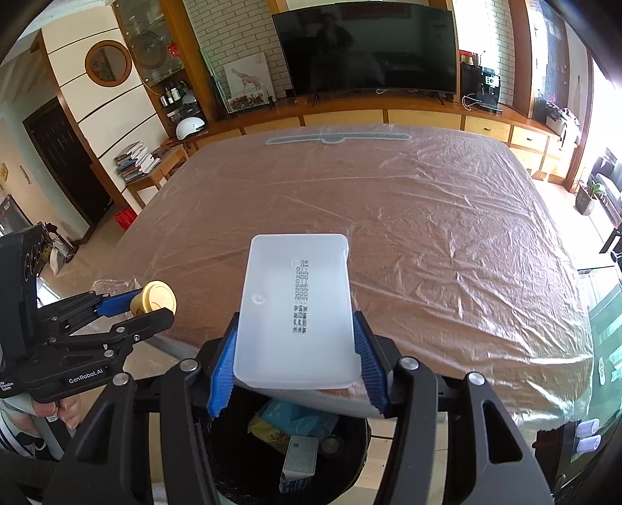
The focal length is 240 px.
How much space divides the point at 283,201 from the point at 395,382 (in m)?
0.259

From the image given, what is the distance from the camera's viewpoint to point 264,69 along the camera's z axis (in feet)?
4.997

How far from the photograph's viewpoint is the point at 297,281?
11.6cm

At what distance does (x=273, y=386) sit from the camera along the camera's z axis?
0.091 metres

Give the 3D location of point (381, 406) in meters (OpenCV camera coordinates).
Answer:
(0.026, 0.046, 0.064)

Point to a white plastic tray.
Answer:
(297, 310)

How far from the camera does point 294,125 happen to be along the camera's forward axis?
1.491 metres

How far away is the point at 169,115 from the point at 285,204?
2308 mm

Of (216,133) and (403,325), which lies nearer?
(403,325)

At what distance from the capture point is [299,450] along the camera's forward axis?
0.893ft

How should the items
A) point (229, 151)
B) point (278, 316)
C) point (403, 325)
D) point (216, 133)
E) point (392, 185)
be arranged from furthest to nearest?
point (216, 133) > point (229, 151) > point (392, 185) > point (403, 325) > point (278, 316)

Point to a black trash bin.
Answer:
(350, 465)

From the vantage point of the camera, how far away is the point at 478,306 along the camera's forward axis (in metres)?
0.159

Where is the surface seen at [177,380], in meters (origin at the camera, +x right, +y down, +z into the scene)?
(-0.040, 0.038, 0.063)

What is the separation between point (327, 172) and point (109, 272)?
38.4cm

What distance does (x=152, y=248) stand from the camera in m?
0.306

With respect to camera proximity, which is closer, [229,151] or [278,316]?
[278,316]

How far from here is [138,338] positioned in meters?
0.133

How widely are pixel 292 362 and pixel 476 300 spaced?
16.9 centimetres
